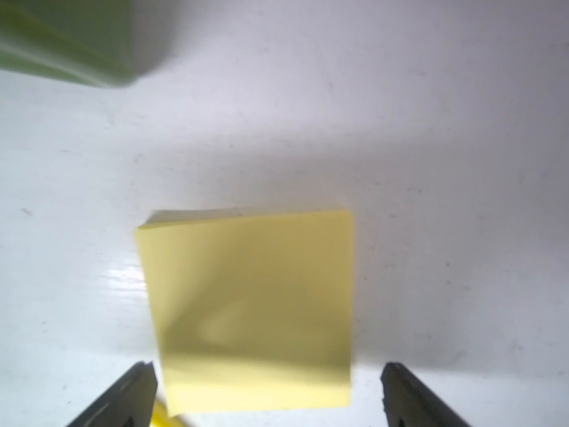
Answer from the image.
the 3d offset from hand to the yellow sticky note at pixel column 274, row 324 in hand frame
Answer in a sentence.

In the end effector's own frame, reaching the yellow sticky note at pixel column 274, row 324 takes a move of 4 mm right, 13 mm up and 11 mm forward.

